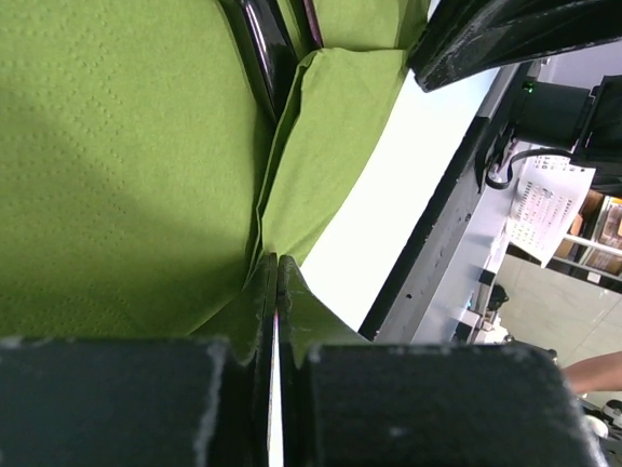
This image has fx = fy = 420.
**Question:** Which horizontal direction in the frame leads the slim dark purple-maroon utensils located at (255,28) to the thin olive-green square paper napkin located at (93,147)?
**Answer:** left

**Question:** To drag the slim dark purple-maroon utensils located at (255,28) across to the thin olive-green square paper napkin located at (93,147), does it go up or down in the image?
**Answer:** down

